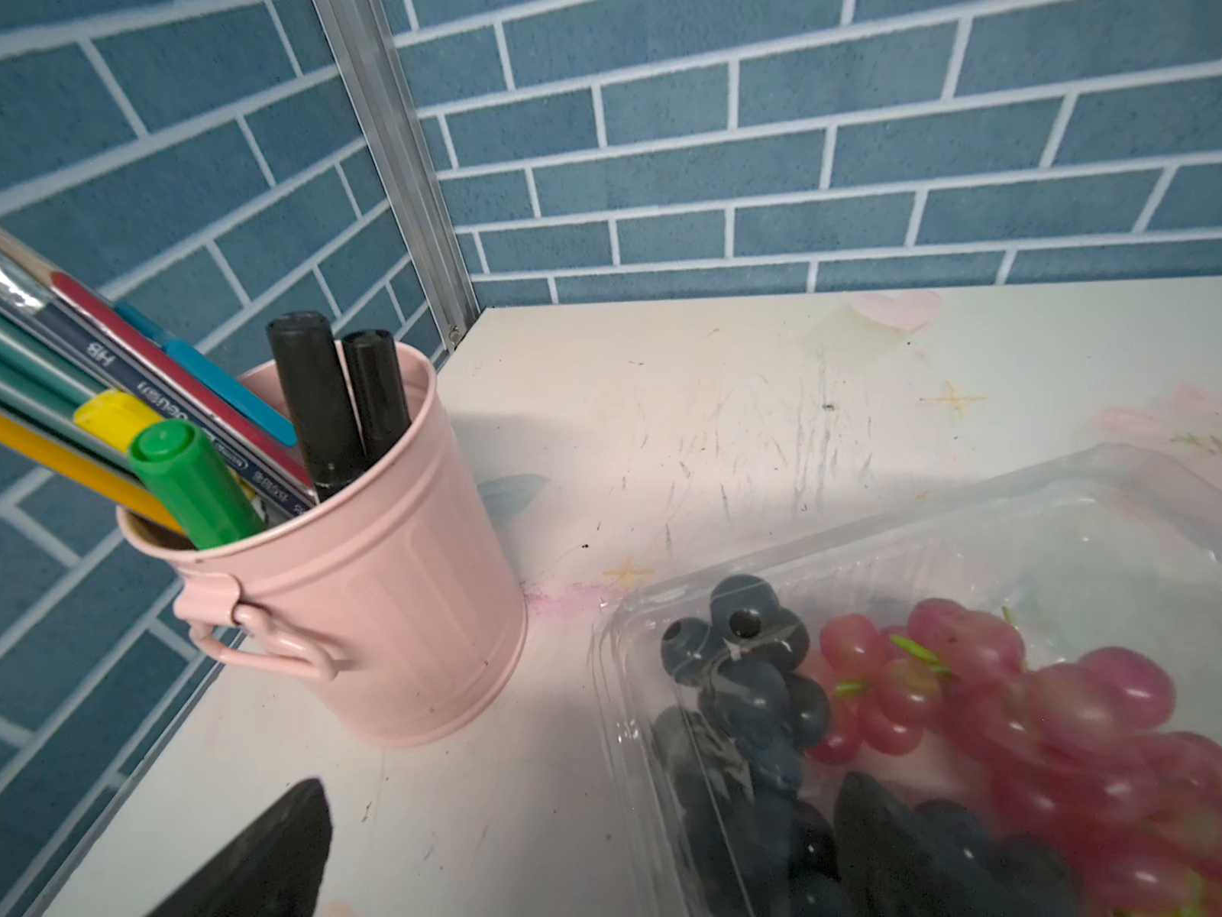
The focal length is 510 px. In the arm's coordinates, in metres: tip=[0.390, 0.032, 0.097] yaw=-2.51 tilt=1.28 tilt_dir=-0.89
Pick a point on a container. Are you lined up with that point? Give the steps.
Container: pixel (1119, 555)
Where the gripper would land if lowered vertically: (629, 888)
Offset right in the picture ≈ 0.192 m
Offset up in the picture ≈ 0.088 m
Picture right, in the arm's axes = (cos(yaw), sin(yaw)) = (cos(-2.51), sin(-2.51)) = (-0.807, -0.590)
Picture up, in the arm's axes = (-sin(yaw), cos(yaw)) = (0.590, -0.807)
Move = offset right · picture right + offset up · picture up = 0.192 · (-0.807, -0.590) + 0.088 · (0.590, -0.807) = (-0.103, -0.184) m
Goal = tip + move = (0.390, 0.032) + (-0.103, -0.184) = (0.287, -0.152) m
Length of the move = √((-0.103)² + (-0.184)²) = 0.211 m
Lined up (within 0.02 m)? 0.211 ≥ 0.02, so no
